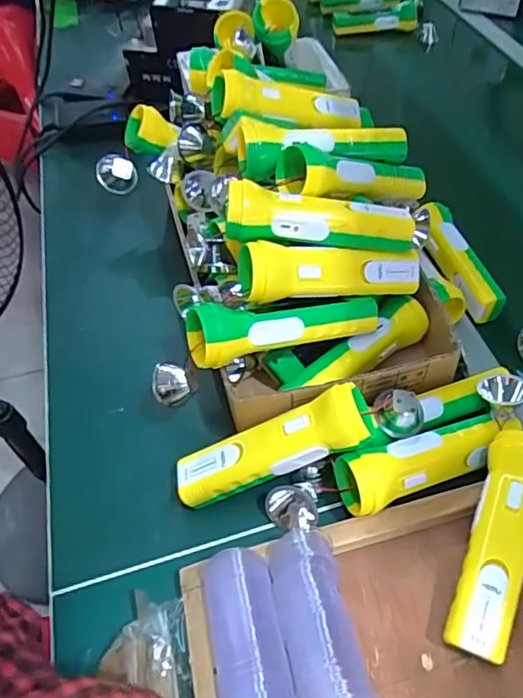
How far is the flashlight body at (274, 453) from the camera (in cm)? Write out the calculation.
Edges: (177, 496), (367, 405)
True size ≈ 17.1 cm
Size in pixels = sqrt((367 - 177)^2 + (496 - 405)^2) = 211 px
Focal length ≈ 560 px
Distance from the camera = focal length * true size / size in pixels = 560 * 17.1 / 211 = 45.4 cm
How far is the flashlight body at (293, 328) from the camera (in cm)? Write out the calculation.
Edges: (185, 332), (377, 324)
True size ≈ 16.0 cm
Size in pixels = sqrt((377 - 185)^2 + (332 - 324)^2) = 192 px
Distance from the camera = focal length * true size / size in pixels = 560 * 16.0 / 192 = 46.7 cm
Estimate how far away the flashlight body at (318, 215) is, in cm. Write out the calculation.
Edges: (224, 210), (415, 222)
True size ≈ 16.6 cm
Size in pixels = sqrt((415 - 224)^2 + (222 - 210)^2) = 191 px
Distance from the camera = focal length * true size / size in pixels = 560 * 16.6 / 191 = 48.7 cm
